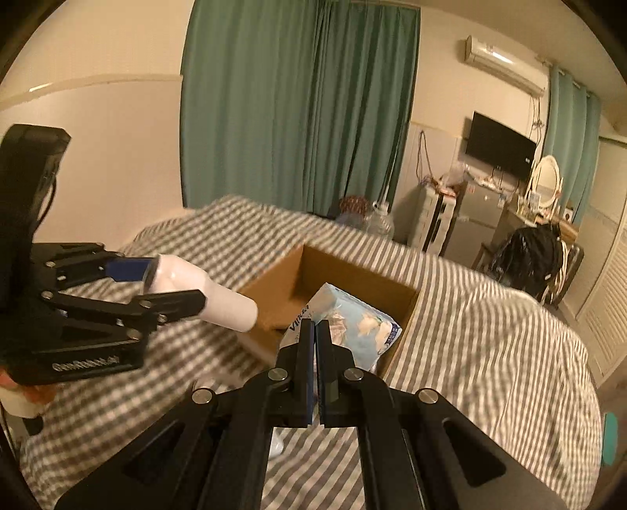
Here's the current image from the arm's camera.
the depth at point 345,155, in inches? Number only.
85.4
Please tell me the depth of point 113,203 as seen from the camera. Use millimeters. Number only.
549
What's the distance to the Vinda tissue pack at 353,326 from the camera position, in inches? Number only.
5.1
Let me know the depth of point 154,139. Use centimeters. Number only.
62.3
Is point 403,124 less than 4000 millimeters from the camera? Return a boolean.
True
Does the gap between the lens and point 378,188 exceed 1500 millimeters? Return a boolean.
True
